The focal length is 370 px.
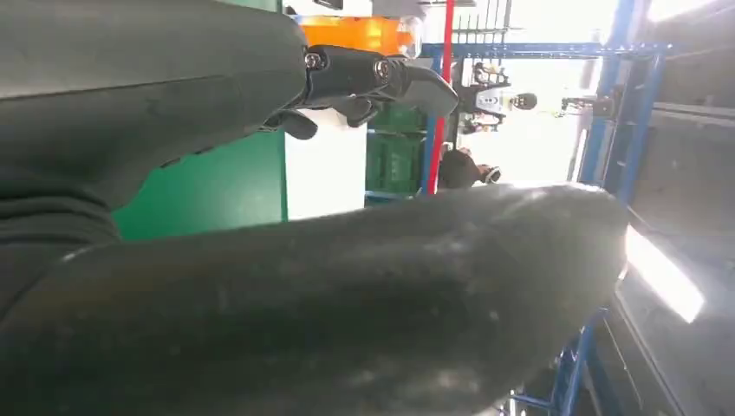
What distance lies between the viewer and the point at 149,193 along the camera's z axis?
1.686ft
